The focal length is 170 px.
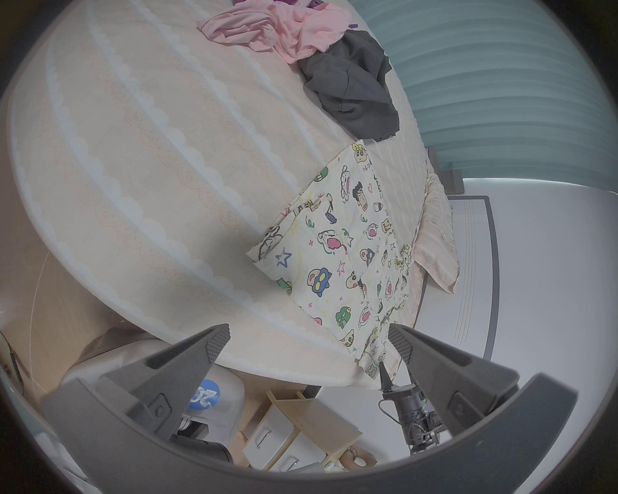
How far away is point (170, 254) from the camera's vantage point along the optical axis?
0.128 meters

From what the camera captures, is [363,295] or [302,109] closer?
[302,109]

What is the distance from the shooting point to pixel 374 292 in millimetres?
397

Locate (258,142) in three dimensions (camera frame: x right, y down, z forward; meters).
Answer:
(-0.060, -0.129, 0.179)

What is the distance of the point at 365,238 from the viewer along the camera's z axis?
0.346 metres

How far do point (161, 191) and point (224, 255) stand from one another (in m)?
0.089

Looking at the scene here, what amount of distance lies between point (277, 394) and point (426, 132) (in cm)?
219.1

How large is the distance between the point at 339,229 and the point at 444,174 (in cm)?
166.7

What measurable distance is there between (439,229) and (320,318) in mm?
802

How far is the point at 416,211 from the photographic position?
0.653 m

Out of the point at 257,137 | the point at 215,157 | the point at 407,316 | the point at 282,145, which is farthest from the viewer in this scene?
the point at 407,316

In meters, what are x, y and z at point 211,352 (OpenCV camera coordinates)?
(-0.050, 0.055, 0.070)

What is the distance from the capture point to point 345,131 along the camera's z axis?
0.289 m

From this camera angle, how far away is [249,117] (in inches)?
6.52

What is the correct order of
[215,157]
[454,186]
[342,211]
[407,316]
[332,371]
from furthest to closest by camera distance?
[454,186], [407,316], [332,371], [342,211], [215,157]

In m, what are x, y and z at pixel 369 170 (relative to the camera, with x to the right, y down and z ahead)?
(0.136, -0.171, 0.338)

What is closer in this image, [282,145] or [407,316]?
[282,145]

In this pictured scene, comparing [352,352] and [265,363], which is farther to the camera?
[352,352]

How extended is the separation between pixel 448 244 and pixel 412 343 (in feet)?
3.259

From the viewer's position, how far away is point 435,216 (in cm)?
70.9

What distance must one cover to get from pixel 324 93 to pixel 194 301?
33.2cm

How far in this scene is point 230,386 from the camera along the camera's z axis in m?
0.342

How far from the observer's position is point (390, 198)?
0.438 meters
